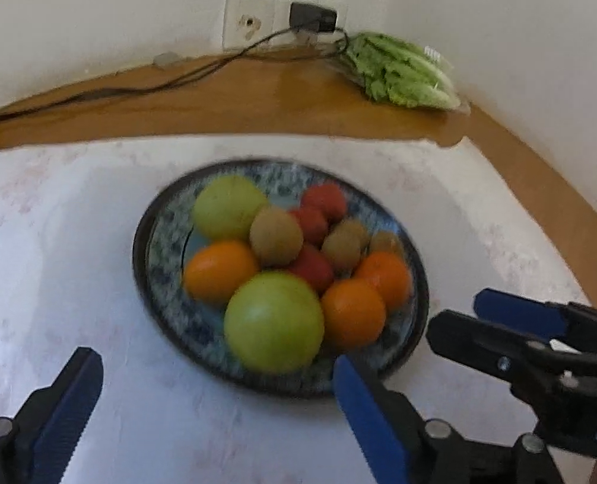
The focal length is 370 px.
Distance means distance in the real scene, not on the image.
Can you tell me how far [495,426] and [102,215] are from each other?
0.927 ft

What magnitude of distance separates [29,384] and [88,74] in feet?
1.295

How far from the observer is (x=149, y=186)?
0.243 metres

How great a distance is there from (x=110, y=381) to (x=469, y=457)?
14.7 cm

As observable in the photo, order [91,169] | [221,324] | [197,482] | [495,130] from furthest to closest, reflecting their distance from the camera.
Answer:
1. [495,130]
2. [91,169]
3. [221,324]
4. [197,482]

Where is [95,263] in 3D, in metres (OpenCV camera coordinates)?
(-0.114, 0.012, 0.183)

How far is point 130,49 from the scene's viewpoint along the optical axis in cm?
38.7

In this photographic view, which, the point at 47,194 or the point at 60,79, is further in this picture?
the point at 60,79

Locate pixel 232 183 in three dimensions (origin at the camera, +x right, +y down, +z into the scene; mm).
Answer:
(-34, -31, 189)

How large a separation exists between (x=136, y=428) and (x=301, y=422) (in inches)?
2.96

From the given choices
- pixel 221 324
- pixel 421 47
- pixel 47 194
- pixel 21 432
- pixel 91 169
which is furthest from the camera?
pixel 421 47

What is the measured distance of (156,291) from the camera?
16.8 centimetres

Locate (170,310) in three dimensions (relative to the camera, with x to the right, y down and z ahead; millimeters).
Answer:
(-60, 33, 164)

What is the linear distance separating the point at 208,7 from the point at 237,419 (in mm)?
500

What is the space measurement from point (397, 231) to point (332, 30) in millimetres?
421

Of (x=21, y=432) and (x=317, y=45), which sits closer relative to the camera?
(x=21, y=432)

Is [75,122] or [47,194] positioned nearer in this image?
[47,194]

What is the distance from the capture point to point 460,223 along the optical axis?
30.0 centimetres

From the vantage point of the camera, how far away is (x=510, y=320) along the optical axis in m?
0.171

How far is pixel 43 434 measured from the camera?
57mm

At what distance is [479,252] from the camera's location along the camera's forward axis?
0.280 metres

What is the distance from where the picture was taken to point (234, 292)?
0.167m

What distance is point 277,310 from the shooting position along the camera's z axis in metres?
0.140
